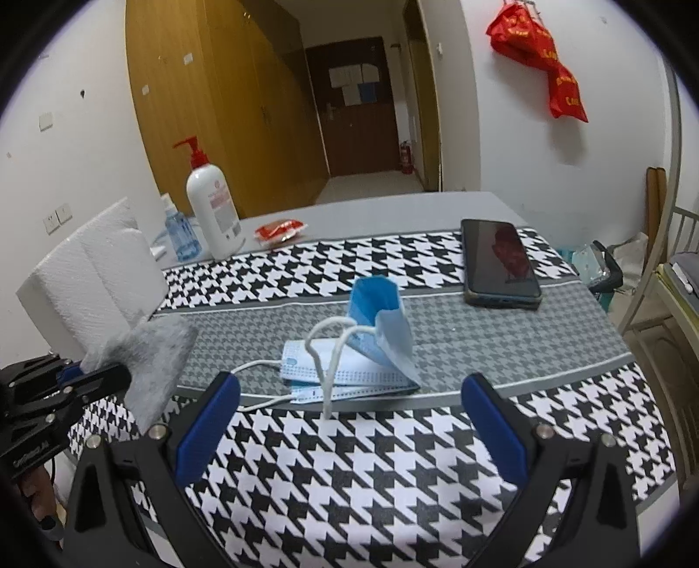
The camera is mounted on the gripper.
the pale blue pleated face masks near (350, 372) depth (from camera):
18.7 cm
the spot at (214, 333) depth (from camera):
25.1 cm
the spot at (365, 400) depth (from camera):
17.3 cm
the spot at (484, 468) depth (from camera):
11.8 cm
